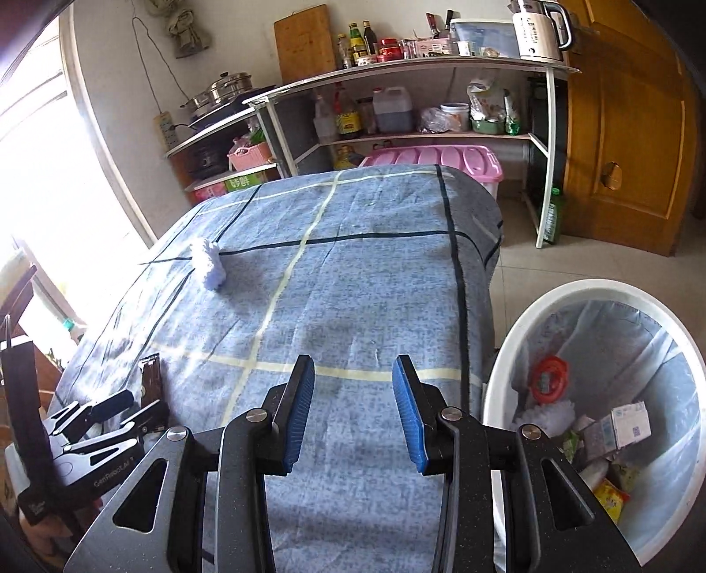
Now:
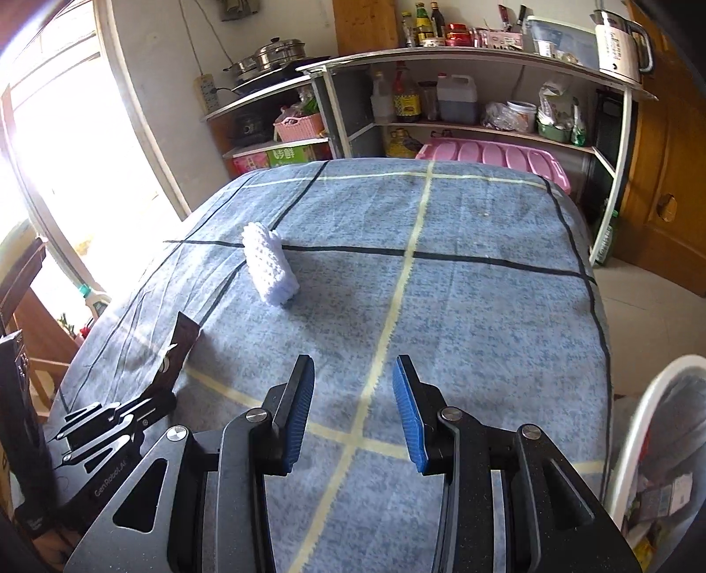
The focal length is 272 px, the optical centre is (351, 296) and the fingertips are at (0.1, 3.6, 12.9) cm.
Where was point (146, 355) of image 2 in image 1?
[125, 344]
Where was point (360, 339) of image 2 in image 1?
[261, 300]
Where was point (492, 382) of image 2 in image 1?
[343, 312]
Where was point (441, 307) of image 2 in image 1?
[316, 271]
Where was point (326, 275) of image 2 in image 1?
[246, 266]
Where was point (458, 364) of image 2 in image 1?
[320, 304]
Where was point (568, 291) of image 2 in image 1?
[429, 245]
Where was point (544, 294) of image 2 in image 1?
[403, 250]
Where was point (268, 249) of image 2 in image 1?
[207, 255]
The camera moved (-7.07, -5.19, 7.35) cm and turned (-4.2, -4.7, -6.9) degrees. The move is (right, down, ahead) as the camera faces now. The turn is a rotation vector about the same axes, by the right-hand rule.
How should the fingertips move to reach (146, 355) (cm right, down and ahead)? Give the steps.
Same point in image 1: (125, 344)
Lens distortion: too large to triangulate
Estimated depth ≈ 21.6 cm
Right of the camera ≈ -21.1 cm
Down from the camera ≈ 6.1 cm
From the fingertips = (right, down, depth) − fingertips = (-21.1, 6.1, 21.6) − (0.1, 3.6, 12.9) = (-21.2, 2.5, 8.7) cm
Between the fingers? no
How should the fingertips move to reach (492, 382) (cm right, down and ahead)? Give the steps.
Same point in image 1: (343, 312)
Lens distortion: too large to triangulate
Estimated depth ≈ 13.8 cm
Right of the camera ≈ 8.2 cm
Down from the camera ≈ 5.0 cm
From the fingertips = (right, down, depth) − fingertips = (8.2, 5.0, 13.8) − (0.1, 3.6, 12.9) = (8.1, 1.4, 0.9) cm
Between the fingers? no
